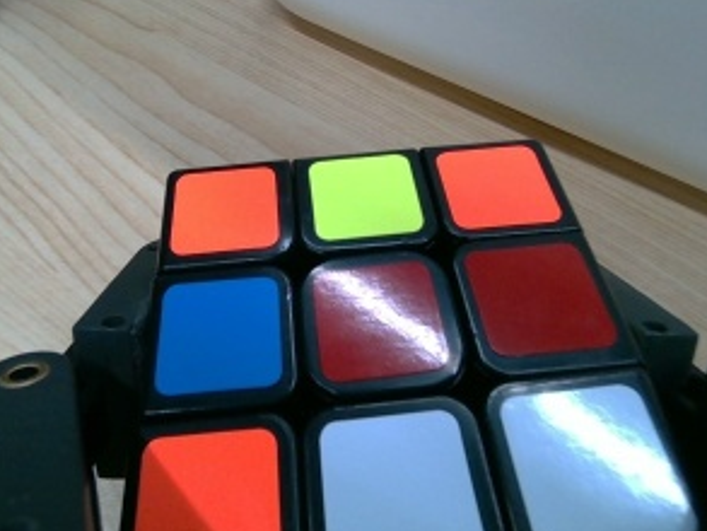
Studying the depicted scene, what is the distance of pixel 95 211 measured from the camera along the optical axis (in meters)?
0.14

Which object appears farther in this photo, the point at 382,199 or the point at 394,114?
the point at 394,114

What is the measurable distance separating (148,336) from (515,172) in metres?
0.07

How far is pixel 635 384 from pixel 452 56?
0.347 feet

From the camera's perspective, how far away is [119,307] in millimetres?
76

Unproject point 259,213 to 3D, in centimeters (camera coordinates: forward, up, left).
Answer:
(8.5, 0.9, 1.5)

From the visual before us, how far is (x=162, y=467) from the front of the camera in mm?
61

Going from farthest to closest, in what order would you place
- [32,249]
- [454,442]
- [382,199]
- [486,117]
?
[486,117]
[32,249]
[382,199]
[454,442]

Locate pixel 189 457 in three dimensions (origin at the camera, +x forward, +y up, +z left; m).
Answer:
(0.062, -0.023, 0.020)

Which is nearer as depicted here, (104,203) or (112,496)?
(112,496)

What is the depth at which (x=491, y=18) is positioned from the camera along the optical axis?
13.0cm

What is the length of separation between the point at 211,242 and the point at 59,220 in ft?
0.28

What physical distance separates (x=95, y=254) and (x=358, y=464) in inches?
4.08

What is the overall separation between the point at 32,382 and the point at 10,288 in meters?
0.08

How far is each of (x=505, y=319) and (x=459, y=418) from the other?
16mm

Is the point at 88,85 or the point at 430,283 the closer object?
the point at 430,283

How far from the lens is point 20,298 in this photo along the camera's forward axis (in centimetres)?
12.7

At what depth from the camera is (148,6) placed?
0.645 ft

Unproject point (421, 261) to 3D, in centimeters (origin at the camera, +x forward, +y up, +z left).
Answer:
(8.1, 0.1, -1.0)

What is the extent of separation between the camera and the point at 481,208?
0.09 metres

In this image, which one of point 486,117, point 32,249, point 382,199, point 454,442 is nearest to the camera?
point 454,442

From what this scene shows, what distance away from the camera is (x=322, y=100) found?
167 millimetres

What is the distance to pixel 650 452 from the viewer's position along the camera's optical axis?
63 millimetres
